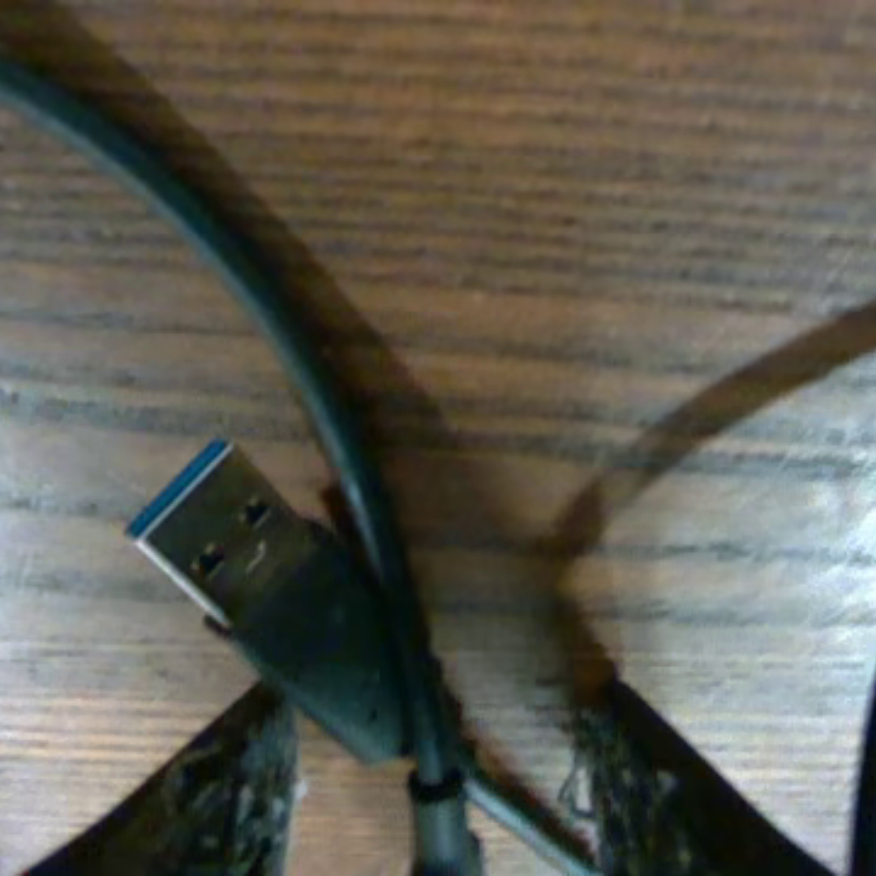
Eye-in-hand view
Could you tell me how long the plug is in the real world (inches)? Digits only. Answer: 1.4
The plug: how wide (inches)? Digits only. Answer: 0.5
